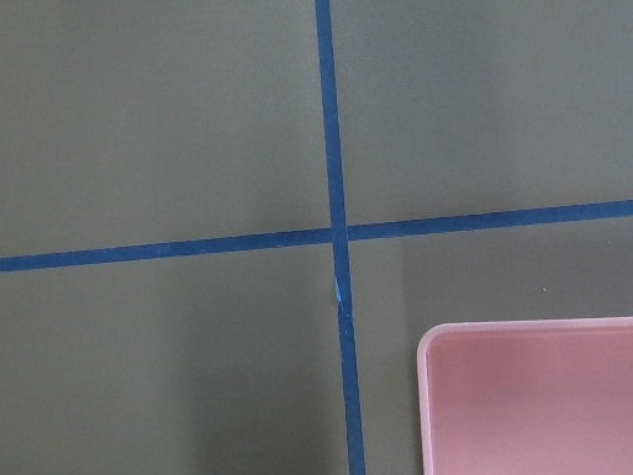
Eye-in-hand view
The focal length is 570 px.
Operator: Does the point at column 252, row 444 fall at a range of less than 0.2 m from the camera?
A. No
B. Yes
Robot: A. No
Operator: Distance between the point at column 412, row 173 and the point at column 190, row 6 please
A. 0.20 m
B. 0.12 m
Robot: A. 0.20 m
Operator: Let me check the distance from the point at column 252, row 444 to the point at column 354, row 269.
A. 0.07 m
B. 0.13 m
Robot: B. 0.13 m
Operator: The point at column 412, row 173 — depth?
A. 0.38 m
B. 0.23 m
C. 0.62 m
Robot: A. 0.38 m
